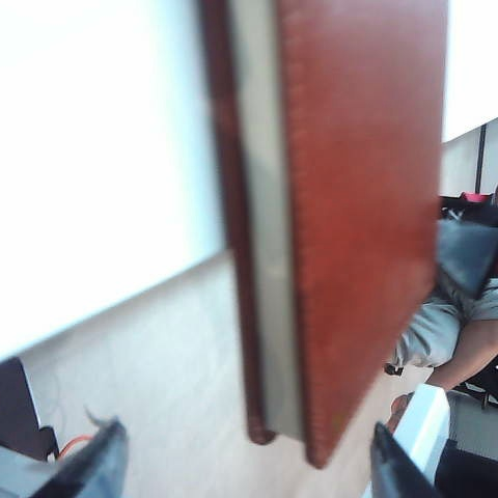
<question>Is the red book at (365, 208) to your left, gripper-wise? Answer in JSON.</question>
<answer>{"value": false}</answer>
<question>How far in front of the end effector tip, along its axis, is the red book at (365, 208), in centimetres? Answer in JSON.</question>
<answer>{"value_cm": 6}</answer>
